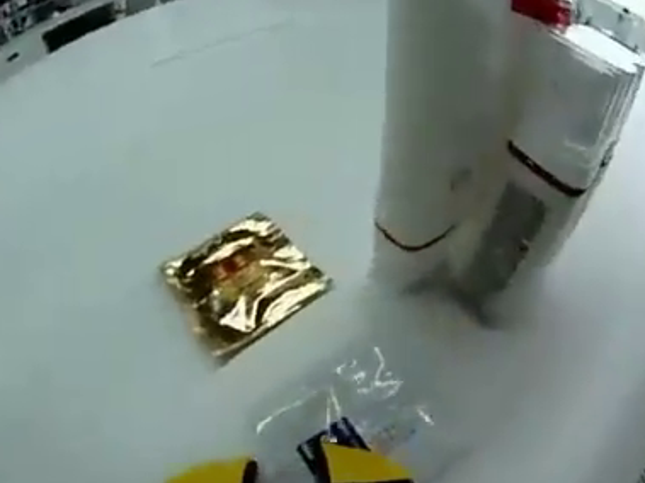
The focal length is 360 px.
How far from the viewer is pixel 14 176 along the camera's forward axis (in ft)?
0.816

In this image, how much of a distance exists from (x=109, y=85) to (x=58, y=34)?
2.080 m

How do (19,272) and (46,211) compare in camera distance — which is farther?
(46,211)

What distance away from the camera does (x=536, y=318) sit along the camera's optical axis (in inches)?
5.93

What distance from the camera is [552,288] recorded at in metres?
0.162

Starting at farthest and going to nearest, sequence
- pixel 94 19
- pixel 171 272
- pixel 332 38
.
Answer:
pixel 94 19
pixel 332 38
pixel 171 272

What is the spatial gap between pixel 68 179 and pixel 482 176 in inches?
10.97

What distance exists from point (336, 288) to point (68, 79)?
1.825 ft

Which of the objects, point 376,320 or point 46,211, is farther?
point 46,211

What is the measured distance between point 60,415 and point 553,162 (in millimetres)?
211

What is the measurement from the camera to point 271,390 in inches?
5.16

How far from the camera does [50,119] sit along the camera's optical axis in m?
0.323

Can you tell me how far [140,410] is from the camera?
122 millimetres

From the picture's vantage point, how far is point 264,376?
0.135m

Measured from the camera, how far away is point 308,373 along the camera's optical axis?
0.136 metres

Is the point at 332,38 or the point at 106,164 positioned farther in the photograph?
the point at 332,38

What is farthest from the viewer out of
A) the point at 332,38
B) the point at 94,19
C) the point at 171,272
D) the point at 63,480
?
the point at 94,19

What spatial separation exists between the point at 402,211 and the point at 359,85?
8.61 inches

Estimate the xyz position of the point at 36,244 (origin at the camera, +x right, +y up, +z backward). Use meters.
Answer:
(-0.189, 0.005, -0.187)

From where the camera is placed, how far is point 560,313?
0.499 feet

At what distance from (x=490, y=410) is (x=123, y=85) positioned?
0.452 meters

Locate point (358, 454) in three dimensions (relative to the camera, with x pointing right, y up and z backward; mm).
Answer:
(12, -61, -92)

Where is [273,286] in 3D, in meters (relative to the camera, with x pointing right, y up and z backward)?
(-0.022, -0.020, -0.162)
